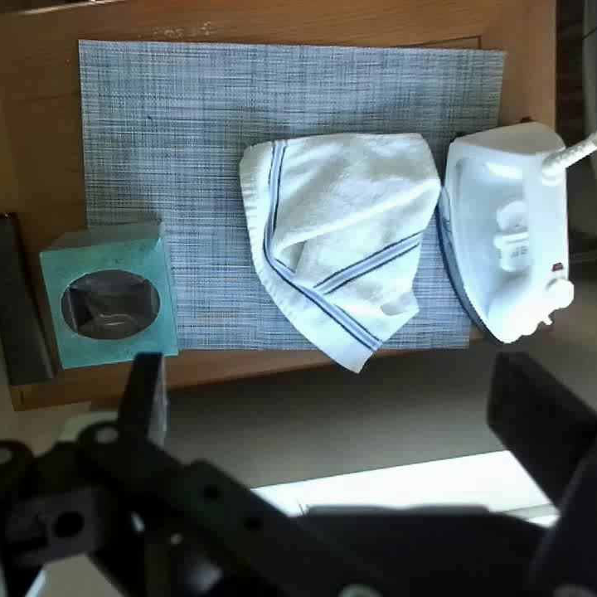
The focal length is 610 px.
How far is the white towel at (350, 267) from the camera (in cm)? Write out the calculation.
True size ≈ 26.3 cm
Edges: (334, 134), (362, 365)
Size in pixels = √((362 - 334)² + (365 - 134)²) = 233 px
Distance from the camera = focal length · true size / size in pixels = 610 · 26.3 / 233 = 68.9 cm
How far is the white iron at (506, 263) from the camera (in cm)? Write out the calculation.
True size ≈ 23.1 cm
Edges: (498, 128), (512, 341)
Size in pixels = √((512 - 498)² + (341 - 128)²) = 213 px
Distance from the camera = focal length · true size / size in pixels = 610 · 23.1 / 213 = 66.2 cm
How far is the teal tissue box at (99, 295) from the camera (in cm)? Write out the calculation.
True size ≈ 11.5 cm
Edges: (48, 302), (170, 286)
Size in pixels = √((170 - 48)² + (302 - 286)²) = 123 px
Distance from the camera = focal length · true size / size in pixels = 610 · 11.5 / 123 = 57.0 cm
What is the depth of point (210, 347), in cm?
70.5
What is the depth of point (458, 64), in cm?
64.5
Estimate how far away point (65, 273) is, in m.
0.555
